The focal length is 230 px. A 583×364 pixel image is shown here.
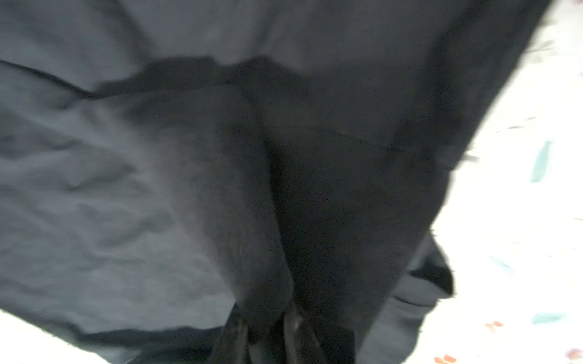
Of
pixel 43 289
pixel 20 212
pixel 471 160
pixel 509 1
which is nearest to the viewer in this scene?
pixel 509 1

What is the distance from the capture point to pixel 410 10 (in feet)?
0.44

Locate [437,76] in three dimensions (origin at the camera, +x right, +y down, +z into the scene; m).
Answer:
(0.085, -0.059, 0.145)

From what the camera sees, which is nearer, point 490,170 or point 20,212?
point 490,170

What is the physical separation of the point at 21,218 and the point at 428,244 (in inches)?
14.28

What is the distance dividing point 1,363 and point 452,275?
1.690 ft

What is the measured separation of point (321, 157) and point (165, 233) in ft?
0.46

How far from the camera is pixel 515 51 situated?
0.459ft

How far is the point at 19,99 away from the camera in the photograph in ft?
0.49

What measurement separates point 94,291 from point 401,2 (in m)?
0.34

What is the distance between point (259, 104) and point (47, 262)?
0.885 feet

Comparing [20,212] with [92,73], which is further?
[20,212]

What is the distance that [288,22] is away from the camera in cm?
13.7

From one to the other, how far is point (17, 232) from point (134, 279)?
0.14 m

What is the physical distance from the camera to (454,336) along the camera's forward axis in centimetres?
20.0

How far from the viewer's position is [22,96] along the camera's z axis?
150 millimetres

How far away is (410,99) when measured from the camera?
14.9 centimetres

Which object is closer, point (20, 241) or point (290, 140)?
point (290, 140)

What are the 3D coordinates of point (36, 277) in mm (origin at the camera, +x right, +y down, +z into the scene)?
(-271, 95, 223)

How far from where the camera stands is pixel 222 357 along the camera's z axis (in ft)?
0.20

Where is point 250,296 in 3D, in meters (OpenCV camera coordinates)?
(-0.015, 0.038, 0.084)

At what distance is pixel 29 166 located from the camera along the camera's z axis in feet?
0.58

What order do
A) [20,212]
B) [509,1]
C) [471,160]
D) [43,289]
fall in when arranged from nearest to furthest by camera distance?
[509,1] → [471,160] → [20,212] → [43,289]
